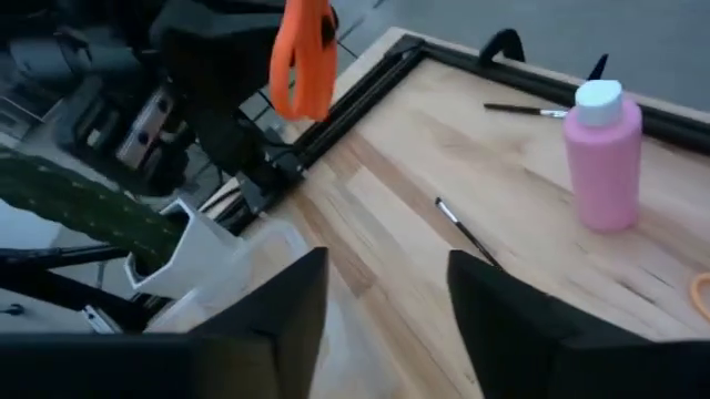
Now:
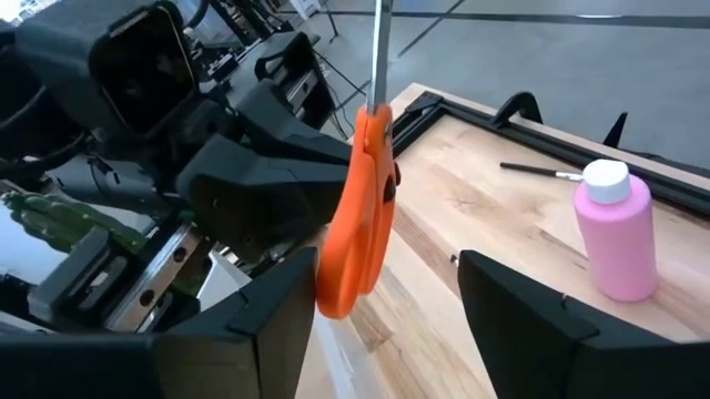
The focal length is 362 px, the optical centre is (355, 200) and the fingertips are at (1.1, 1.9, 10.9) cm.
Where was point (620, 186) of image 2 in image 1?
[613, 105]
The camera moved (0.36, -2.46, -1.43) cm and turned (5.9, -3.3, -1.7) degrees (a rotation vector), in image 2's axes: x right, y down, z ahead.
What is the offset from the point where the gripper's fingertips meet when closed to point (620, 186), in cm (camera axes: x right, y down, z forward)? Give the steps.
In image 1: (613, 105)
Lens distortion: small
Without the rotation = (613, 105) rotated by (-5.9, 3.3, 1.7) degrees = (642, 149)
Parallax in y = 149 - 186 = -37 px
Pixels from centre = 149 - 200 = -51 px
Depth = (focal length * move down - pixels from centre * move ahead) / parallax = (362 * (-2.46) - (-51) * (-1.43)) / (-37) = (-890.52 - 72.93) / (-37) = -963.45 / (-37) = 26.0 cm
Right of the camera: about 19.3 cm
Down from the camera: about -1.0 cm
From the fingertips = (right, down, depth) - fingertips = (19.3, -1.0, 26.0) - (1.1, 1.9, 10.9) = (18.2, -2.9, 15.1) cm
If I closed now, would that point be between the fingertips? no
